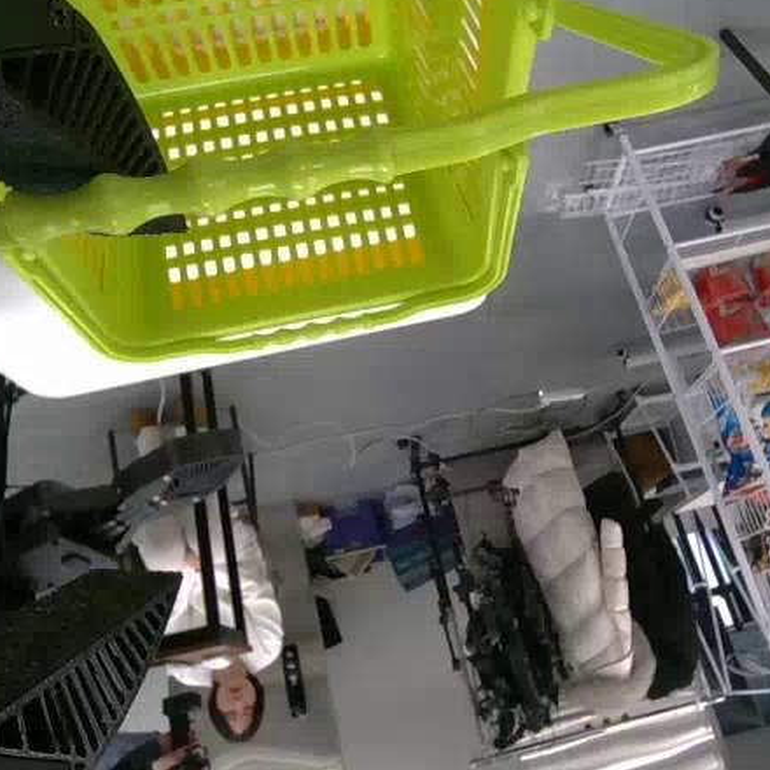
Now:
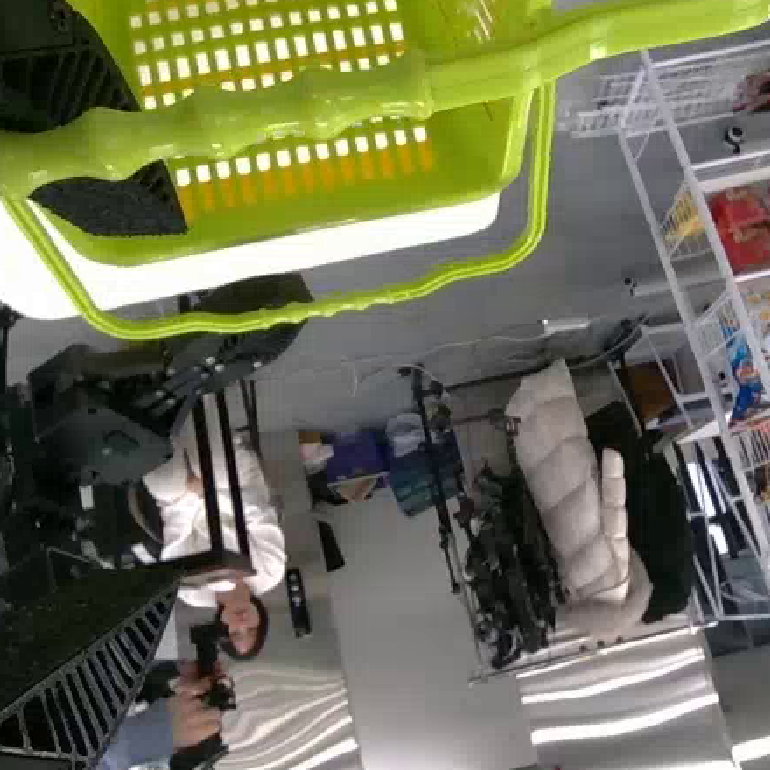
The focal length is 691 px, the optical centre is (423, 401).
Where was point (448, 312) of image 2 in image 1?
[445, 385]
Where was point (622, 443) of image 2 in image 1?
[621, 513]
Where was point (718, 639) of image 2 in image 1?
[730, 716]
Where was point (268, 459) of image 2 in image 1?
[266, 533]
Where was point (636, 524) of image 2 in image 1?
[637, 596]
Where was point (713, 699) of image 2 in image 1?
out of view
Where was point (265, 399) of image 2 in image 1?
[263, 473]
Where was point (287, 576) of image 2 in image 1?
[284, 653]
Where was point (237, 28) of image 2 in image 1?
[246, 140]
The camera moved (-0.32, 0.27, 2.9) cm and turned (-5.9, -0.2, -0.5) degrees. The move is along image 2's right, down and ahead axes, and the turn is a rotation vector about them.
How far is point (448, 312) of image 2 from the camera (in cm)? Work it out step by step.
Match in image 1: (445, 385)
Lens distortion: small
Without the rotation = (445, 385) rotated by (5.9, 0.2, 0.5) degrees = (448, 314)
Disparity in y = 314 - 312 = 2 px, too small to triangulate
Depth by eye ~ 298.6 cm
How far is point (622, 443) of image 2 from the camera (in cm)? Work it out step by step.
Match in image 1: (621, 513)
Lens distortion: small
Without the rotation = (621, 513) rotated by (5.9, 0.2, 0.5) degrees = (621, 443)
Disparity in x = 621 - 622 = -1 px, too small to triangulate
Depth by eye ~ 349.9 cm
